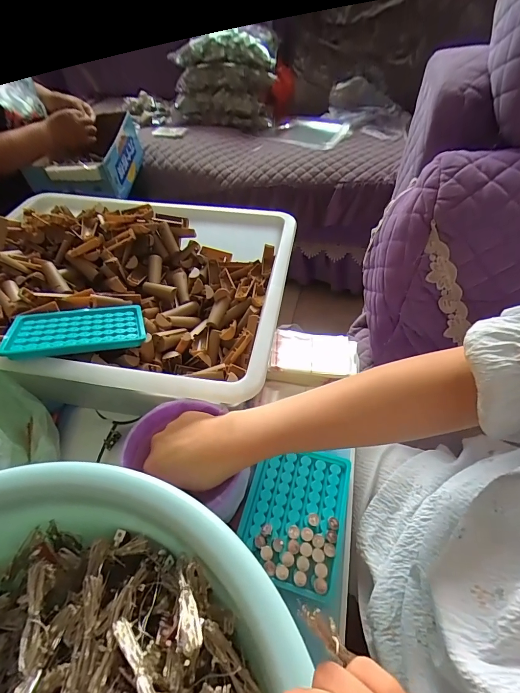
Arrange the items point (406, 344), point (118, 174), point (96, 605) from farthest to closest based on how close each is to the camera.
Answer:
point (118, 174)
point (406, 344)
point (96, 605)

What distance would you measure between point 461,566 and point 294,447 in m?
0.16

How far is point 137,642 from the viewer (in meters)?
0.22

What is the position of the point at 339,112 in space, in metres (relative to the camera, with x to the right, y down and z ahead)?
(0.261, -0.771, 1.171)

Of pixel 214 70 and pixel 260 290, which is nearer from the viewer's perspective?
pixel 260 290

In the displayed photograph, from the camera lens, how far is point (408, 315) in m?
0.45

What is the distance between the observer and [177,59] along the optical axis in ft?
3.83

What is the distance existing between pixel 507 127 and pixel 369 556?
49.0 centimetres

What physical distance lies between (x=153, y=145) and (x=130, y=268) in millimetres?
870

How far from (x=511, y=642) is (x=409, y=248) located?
1.187 ft

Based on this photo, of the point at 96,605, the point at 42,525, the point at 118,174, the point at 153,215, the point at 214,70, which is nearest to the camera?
the point at 96,605

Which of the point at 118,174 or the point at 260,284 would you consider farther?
the point at 118,174

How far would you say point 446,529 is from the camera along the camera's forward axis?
1.046 ft

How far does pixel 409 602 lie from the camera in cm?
31.1

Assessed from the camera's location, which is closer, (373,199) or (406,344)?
(406,344)

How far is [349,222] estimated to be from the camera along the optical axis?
1051 millimetres

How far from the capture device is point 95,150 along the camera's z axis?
99.3cm

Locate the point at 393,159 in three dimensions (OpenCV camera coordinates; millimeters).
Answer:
(374, -526, 997)

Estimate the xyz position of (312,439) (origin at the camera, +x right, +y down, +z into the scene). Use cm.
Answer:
(4.2, 7.5, 28.9)

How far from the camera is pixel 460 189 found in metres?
0.38

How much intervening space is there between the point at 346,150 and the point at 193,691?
1179 millimetres

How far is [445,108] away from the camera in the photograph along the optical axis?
42.8 cm

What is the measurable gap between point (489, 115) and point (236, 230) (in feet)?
1.15
